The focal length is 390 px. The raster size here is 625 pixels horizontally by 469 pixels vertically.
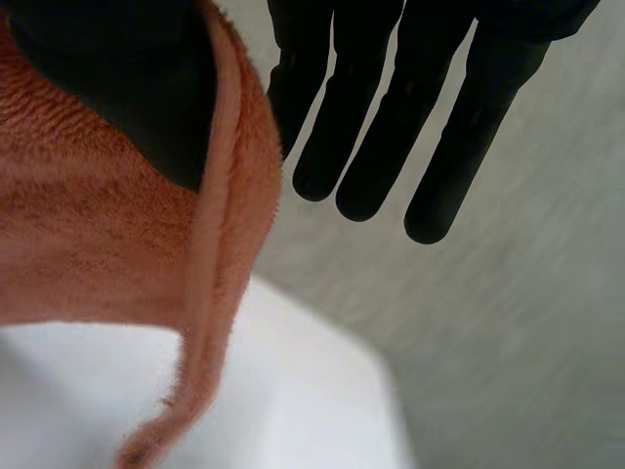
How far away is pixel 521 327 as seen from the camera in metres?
0.664

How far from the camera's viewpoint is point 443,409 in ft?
2.331

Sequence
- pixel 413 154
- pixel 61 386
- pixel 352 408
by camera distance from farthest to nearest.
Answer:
1. pixel 413 154
2. pixel 352 408
3. pixel 61 386

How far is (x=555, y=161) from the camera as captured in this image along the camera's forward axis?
0.598 meters

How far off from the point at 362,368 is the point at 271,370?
0.689ft

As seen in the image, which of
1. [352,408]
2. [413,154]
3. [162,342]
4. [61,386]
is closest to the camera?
[61,386]

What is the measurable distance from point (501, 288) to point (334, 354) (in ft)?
1.005

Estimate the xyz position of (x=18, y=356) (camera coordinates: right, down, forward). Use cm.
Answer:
(-21.7, 9.3, 28.4)

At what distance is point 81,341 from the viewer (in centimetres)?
33.0

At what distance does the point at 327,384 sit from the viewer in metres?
0.509

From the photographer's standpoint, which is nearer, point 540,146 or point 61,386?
point 61,386

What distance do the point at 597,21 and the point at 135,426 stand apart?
2.474 feet

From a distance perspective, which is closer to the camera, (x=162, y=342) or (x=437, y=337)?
(x=162, y=342)

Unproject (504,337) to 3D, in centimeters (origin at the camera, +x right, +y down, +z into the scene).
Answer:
(34.2, 18.6, 67.0)

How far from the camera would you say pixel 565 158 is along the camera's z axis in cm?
59.5

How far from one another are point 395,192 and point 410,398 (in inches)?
15.12

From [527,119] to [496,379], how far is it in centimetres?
45.1

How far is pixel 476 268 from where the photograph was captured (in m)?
0.645

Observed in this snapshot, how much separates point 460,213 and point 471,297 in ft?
0.490

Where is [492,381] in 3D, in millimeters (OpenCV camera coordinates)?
(332, 272, 691)

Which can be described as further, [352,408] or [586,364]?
[586,364]

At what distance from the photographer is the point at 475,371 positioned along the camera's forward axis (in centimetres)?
68.9

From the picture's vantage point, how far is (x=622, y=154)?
589 mm
